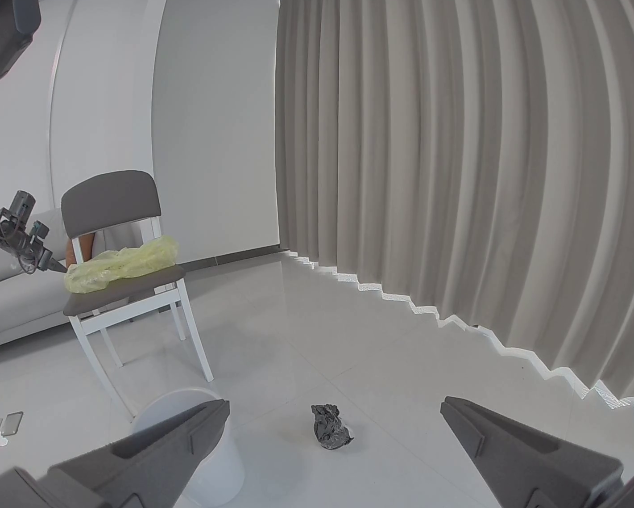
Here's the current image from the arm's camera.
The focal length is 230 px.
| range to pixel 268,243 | 247.3 centimetres |
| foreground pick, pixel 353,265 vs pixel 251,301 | pixel 251,301 |
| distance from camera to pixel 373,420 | 58.3 centimetres |
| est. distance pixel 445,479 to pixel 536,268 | 83.4 centimetres |
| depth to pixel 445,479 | 36.4 centimetres |
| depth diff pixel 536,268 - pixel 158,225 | -20.7 centimetres |
